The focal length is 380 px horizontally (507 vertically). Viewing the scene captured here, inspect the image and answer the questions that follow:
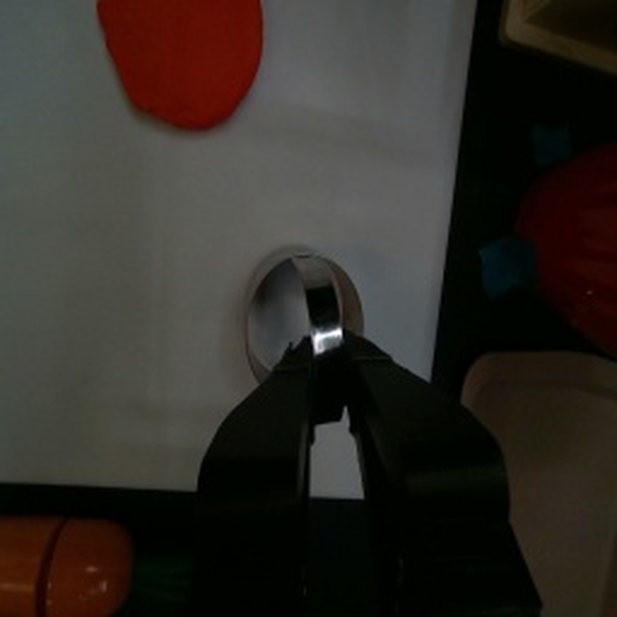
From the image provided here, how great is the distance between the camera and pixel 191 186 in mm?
198

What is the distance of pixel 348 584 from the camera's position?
0.244m

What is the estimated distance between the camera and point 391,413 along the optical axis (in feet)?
0.287

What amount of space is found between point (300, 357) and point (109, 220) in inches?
5.28

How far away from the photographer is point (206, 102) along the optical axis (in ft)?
0.623

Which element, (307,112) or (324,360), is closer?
(324,360)

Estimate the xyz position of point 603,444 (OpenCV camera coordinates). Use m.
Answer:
(0.197, 0.068, 0.249)

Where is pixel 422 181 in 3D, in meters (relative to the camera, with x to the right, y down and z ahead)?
(0.065, -0.054, 0.213)

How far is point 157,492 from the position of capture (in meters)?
0.219

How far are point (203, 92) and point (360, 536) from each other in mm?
215

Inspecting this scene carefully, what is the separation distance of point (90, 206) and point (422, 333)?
190 mm

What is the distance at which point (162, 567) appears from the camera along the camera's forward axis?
21.9 cm

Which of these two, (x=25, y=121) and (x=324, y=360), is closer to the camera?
(x=324, y=360)

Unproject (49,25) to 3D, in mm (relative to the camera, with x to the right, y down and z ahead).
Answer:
(-124, -101, 179)

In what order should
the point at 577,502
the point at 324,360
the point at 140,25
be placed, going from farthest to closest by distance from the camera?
the point at 577,502, the point at 140,25, the point at 324,360

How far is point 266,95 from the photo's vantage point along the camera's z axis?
0.196m

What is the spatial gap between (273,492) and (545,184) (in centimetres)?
21.3

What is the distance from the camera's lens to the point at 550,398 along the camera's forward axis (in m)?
0.238

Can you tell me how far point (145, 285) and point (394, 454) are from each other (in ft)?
0.541

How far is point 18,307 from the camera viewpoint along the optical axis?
0.638 ft

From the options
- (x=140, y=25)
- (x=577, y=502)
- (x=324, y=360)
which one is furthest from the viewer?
(x=577, y=502)

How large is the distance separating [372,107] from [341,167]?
0.029 meters
